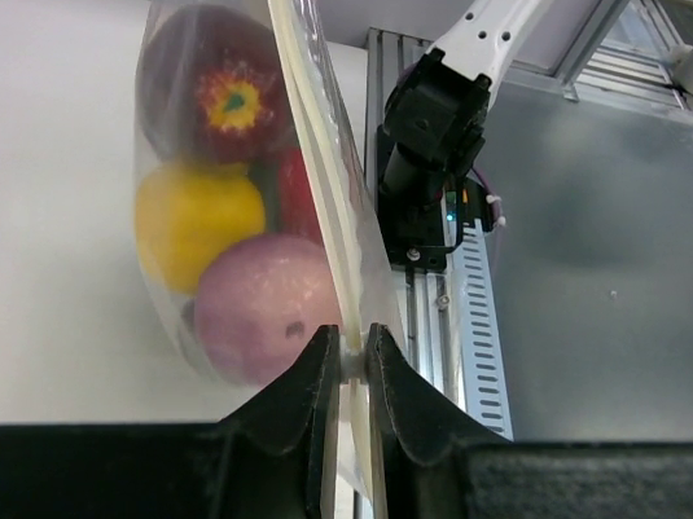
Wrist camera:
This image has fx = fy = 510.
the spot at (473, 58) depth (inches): 16.6
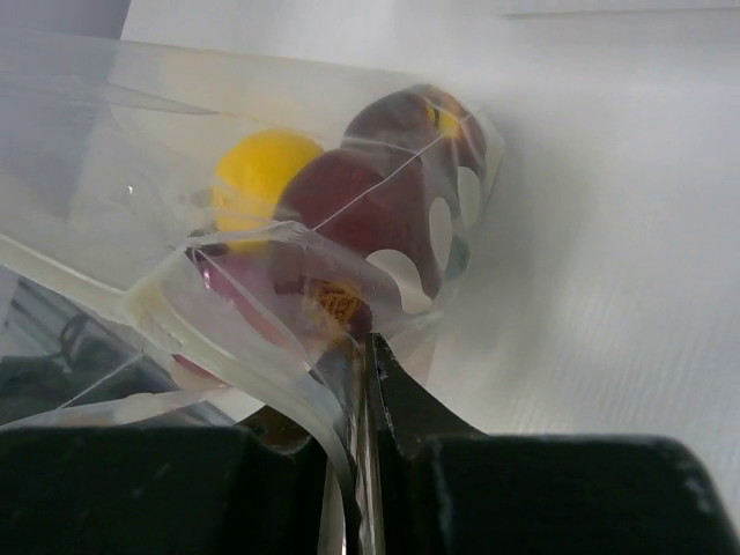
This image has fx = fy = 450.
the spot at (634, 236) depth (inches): 9.2
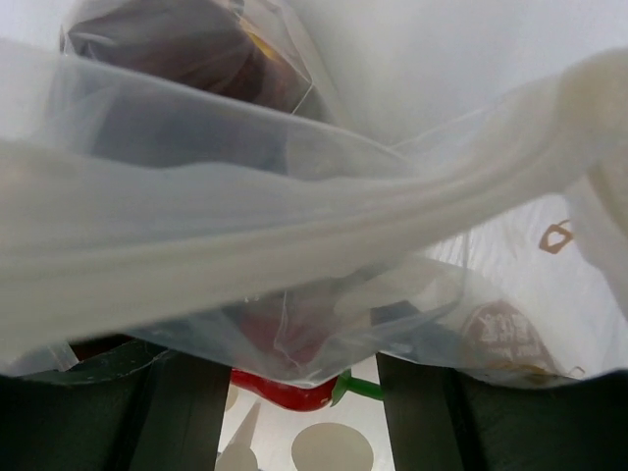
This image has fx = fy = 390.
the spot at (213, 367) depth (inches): 4.3
